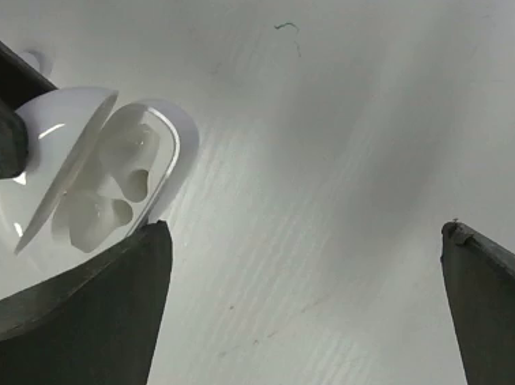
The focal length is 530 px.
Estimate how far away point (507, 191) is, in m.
0.243
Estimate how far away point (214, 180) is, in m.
0.254
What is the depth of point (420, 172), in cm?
24.5
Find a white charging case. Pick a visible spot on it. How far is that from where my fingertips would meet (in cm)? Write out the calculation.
Where the fingertips would meet: pixel (305, 233), depth ≈ 14.9 cm
White charging case: pixel (104, 172), depth ≈ 12.3 cm
Ahead = object depth - fingertip depth = 12.3 - 14.9 = -2.6 cm
Right of the fingertips ≈ -4.6 cm
Down from the fingertips ≈ -1.7 cm
Distance = √(ahead² + right² + down²) = √((-2.6)² + (-4.6)² + (-1.7)²) = 5.6 cm
